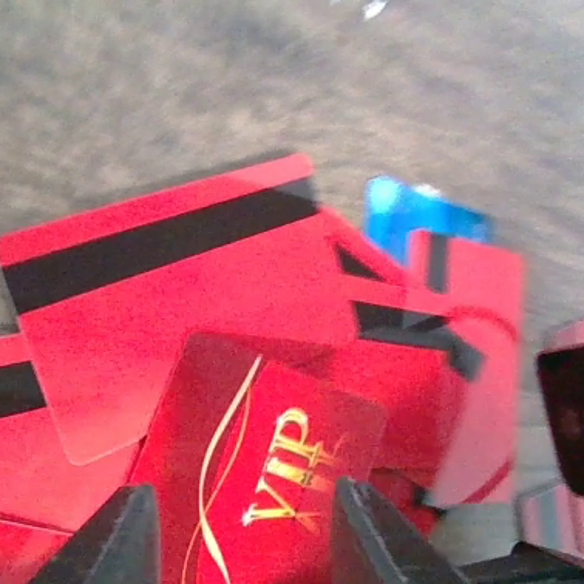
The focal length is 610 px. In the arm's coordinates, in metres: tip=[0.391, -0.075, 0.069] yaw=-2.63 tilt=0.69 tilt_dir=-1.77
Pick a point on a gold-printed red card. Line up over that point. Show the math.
Gold-printed red card: at (252, 441)
Where the gripper would land: (143, 462)
Error right in the picture ≈ 0.025 m
Error up in the picture ≈ 0.004 m
Picture right, in the arm's axes = (cos(yaw), sin(yaw)) = (cos(-2.63), sin(-2.63)) = (-0.872, -0.490)
Picture up, in the arm's axes = (-sin(yaw), cos(yaw)) = (0.490, -0.872)
Move = error right × picture right + error up × picture up = 0.025 × (-0.872, -0.490) + 0.004 × (0.490, -0.872) = (-0.020, -0.016) m
Goal = tip + move = (0.391, -0.075) + (-0.020, -0.016) = (0.371, -0.091) m
Distance to move = √((-0.020)² + (-0.016)²) = 0.026 m
Lined up before moving (within 0.02 m)? 0.026 ≥ 0.02, so no
